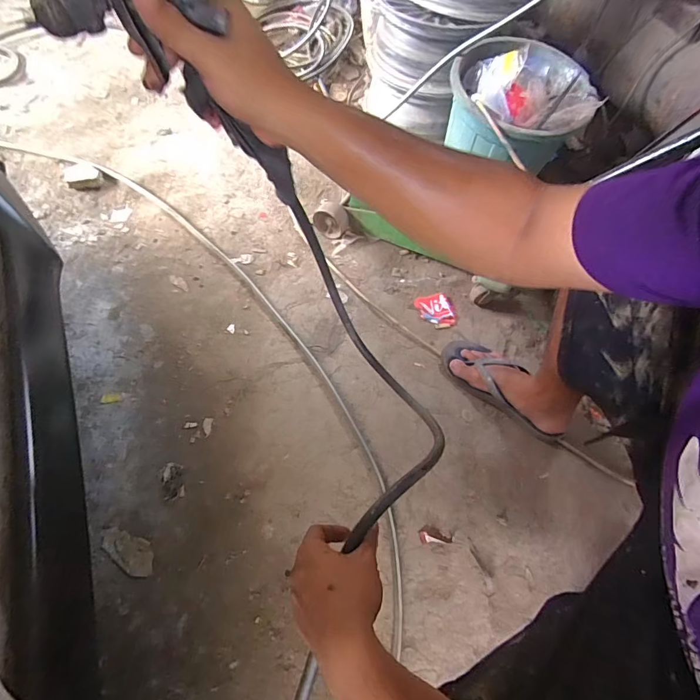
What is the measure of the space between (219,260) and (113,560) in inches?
27.22

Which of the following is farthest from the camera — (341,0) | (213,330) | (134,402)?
(341,0)

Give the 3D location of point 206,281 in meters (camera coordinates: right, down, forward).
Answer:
(-0.357, -0.170, 1.019)

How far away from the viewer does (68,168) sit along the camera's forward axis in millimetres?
1177

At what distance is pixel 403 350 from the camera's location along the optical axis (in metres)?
0.94

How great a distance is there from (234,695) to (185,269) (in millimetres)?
863

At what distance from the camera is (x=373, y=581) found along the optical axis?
14.74 inches

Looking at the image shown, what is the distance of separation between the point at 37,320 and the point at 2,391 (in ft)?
0.80

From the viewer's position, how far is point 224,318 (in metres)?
0.96

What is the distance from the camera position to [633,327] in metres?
0.46

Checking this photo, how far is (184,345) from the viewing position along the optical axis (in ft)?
3.03

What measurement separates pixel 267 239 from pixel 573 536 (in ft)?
3.19

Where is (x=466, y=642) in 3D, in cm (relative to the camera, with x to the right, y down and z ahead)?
(18.5, 46.4, 65.0)

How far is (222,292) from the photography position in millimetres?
1003

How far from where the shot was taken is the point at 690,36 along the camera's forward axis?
993 millimetres

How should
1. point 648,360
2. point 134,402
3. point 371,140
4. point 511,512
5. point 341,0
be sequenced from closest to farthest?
point 371,140 < point 648,360 < point 511,512 < point 134,402 < point 341,0

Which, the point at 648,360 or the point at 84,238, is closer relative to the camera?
the point at 648,360

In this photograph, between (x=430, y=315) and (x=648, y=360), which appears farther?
(x=430, y=315)

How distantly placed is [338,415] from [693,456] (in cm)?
60.4

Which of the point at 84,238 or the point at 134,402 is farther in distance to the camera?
the point at 84,238

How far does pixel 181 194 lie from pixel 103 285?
1.162ft

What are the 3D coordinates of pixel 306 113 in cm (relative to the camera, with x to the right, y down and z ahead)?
(-3.6, -19.8, 34.3)

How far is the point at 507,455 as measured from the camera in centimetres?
80.6
